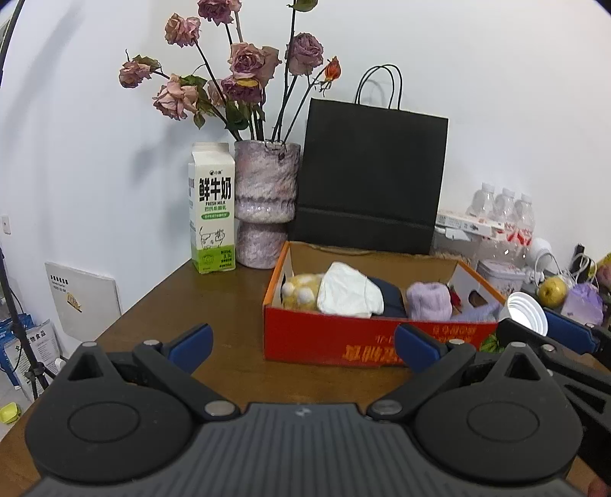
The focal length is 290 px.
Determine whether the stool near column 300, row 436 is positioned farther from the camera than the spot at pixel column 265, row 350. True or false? I can't spot any stool.
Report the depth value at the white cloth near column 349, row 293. 327 mm.
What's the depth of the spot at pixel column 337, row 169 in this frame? About 483 mm.
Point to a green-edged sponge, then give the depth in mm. There isn't a green-edged sponge in this view.
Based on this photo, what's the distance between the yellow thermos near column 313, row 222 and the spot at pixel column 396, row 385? This photo doesn't show any yellow thermos.
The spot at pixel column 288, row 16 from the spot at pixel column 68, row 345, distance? It's about 1461 mm.
